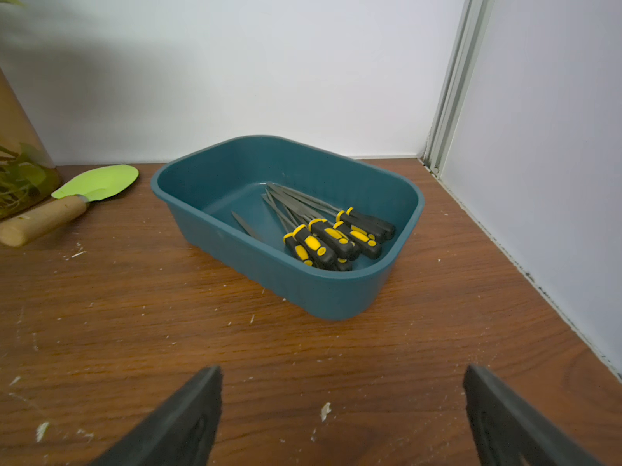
What left-right shift would put the TCP in line with the storage box seen at (299, 288) in inches? Tell me briefly.
=> Probably 1.2 in to the left.
